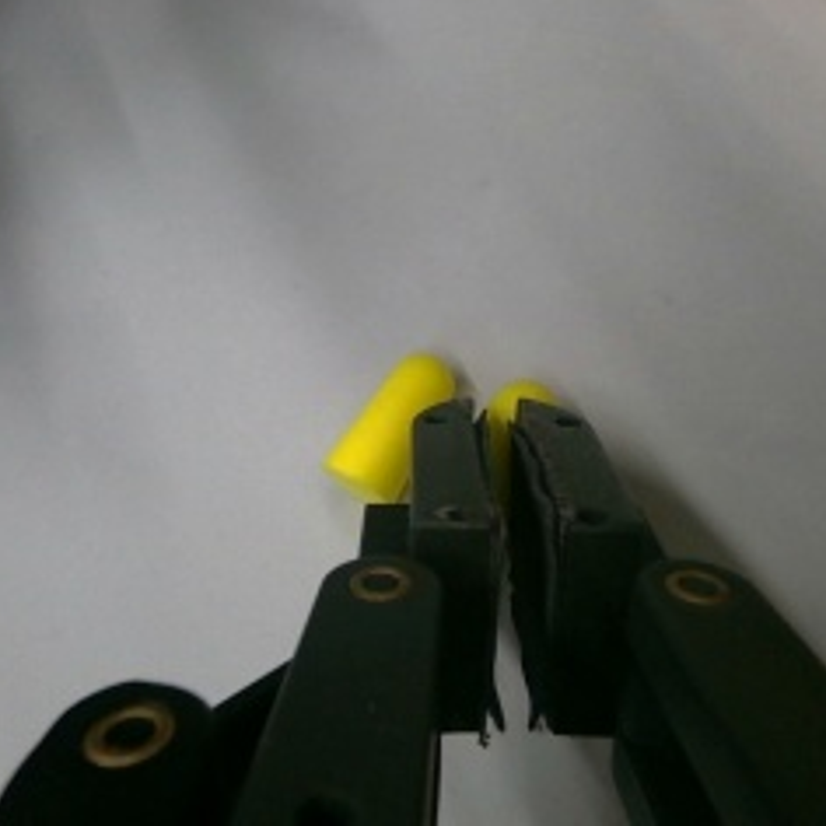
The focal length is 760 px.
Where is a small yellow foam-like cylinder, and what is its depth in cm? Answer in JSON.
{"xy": [365, 463], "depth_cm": 9.2}
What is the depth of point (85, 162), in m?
0.169
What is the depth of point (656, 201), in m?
0.130
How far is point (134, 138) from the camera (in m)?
0.169
